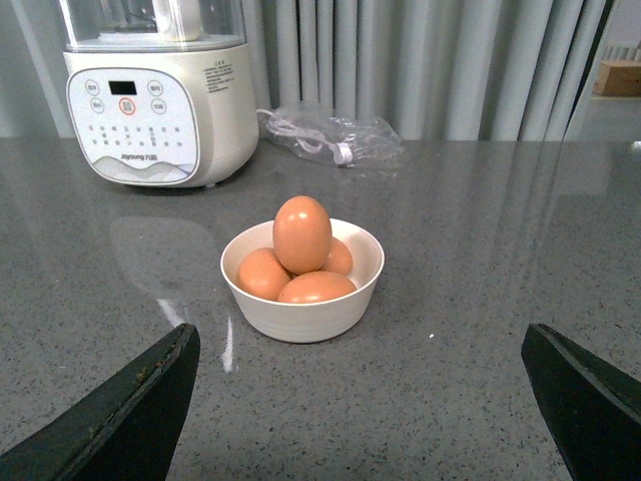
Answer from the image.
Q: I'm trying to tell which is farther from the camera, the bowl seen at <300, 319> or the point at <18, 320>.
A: The point at <18, 320>
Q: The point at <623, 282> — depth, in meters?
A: 0.341 meters
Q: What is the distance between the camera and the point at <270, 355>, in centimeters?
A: 27.3 centimeters
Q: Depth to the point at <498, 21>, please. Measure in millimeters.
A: 631 millimeters
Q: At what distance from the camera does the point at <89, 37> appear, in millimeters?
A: 454 millimeters
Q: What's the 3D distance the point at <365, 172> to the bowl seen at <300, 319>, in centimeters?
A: 36.3 centimeters
